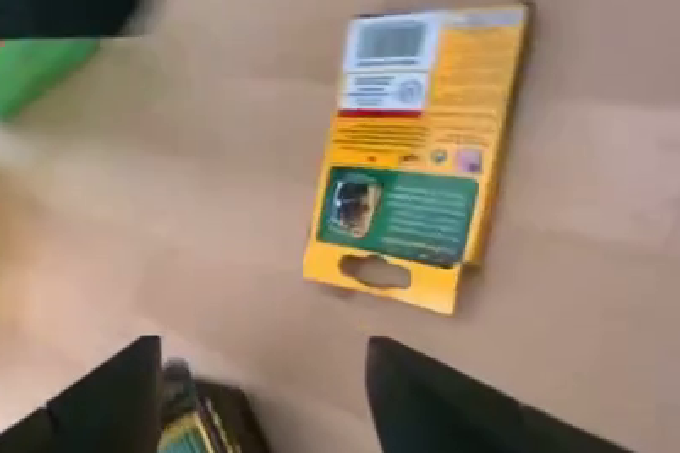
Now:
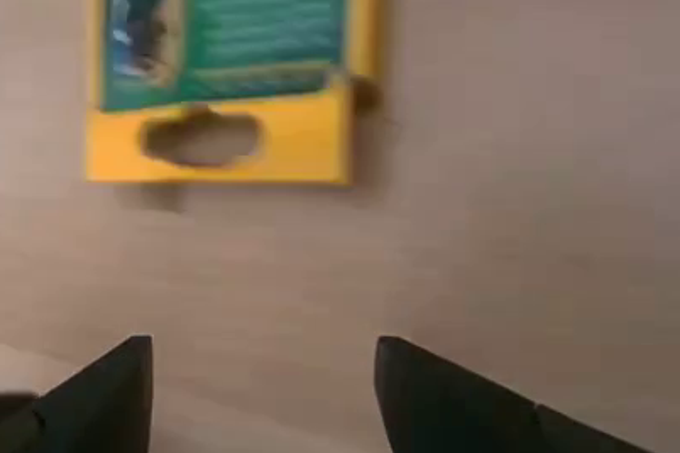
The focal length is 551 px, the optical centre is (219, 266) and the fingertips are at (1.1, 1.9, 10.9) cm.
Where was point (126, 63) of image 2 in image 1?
[339, 219]
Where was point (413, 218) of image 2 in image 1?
[486, 335]
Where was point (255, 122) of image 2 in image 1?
[406, 270]
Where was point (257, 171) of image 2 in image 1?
[403, 296]
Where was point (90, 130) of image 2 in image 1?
[309, 248]
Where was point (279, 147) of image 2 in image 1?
[417, 288]
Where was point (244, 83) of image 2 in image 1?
[404, 250]
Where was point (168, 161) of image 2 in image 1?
[353, 278]
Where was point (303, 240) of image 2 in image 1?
[420, 334]
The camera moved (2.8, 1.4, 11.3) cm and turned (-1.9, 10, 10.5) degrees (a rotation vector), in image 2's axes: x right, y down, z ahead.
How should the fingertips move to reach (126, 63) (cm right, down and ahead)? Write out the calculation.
In image 1: (339, 219)
Lens distortion: small
Corrected for the turn = (339, 219) rotated by (1.9, -10, -10.5) degrees = (230, 190)
Disparity in y = 190 - 63 = 127 px
Pixels from centre = 190 - 266 = -76 px
Depth = (focal length × move down - pixels from centre × move ahead) / disparity = (551 × 1.4 - (-76) × 11.3) / 127 = (771.4 - (-858.8)) / 127 = 1630.2 / 127 = 12.8 cm
Right of the camera = (x - centre x) × depth / focal length = (126 - 219) × 12.8 / 551 = -2.2 cm
Down from the camera = (y - centre y) × depth / focal length = (63 - 266) × 12.8 / 551 = -4.7 cm
Offset = (right, down, depth) - fingertips = (-2.2, -4.7, 12.8) - (1.1, 1.9, 10.9) = (-3.3, -6.6, 1.9) cm
Would the fingertips close on that exact spot? no
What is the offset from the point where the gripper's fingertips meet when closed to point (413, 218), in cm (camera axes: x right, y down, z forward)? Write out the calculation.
In image 1: (486, 335)
Lens distortion: small
Corrected for the turn = (486, 335) rotated by (1.9, -10, -10.5) degrees = (381, 275)
Disparity in y = 275 - 218 = 57 px
Pixels from centre = 275 - 266 = 9 px
Depth = (focal length × move down - pixels from centre × move ahead) / disparity = (551 × 1.4 - 9 × 11.3) / 57 = (771.4 - 101.7) / 57 = 669.7 / 57 = 11.7 cm
Right of the camera = (x - centre x) × depth / focal length = (413 - 219) × 11.7 / 551 = 4.1 cm
Down from the camera = (y - centre y) × depth / focal length = (218 - 266) × 11.7 / 551 = -1.0 cm
Offset = (right, down, depth) - fingertips = (4.1, -1.0, 11.7) - (1.1, 1.9, 10.9) = (3.0, -2.9, 0.8) cm
Would the fingertips close on that exact spot? no
